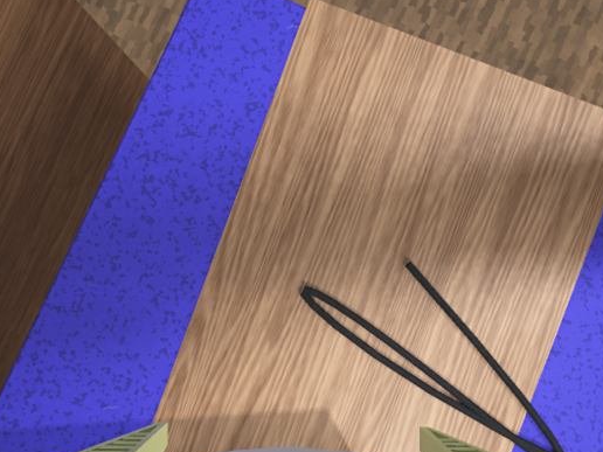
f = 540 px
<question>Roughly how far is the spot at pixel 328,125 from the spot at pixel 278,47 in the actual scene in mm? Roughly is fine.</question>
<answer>Estimated: 60 millimetres.</answer>
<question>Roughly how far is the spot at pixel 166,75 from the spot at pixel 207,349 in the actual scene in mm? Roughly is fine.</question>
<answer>Estimated: 180 millimetres.</answer>
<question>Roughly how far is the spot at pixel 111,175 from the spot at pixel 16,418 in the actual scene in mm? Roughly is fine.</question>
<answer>Estimated: 170 millimetres.</answer>
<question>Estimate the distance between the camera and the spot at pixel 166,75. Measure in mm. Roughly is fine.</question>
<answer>It's roughly 347 millimetres from the lens.</answer>
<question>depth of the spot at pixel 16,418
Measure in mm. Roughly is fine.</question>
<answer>344 millimetres from the camera.</answer>
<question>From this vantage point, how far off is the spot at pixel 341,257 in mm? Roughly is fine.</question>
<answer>About 350 millimetres.</answer>
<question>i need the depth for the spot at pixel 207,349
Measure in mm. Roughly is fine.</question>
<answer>348 millimetres or so.</answer>
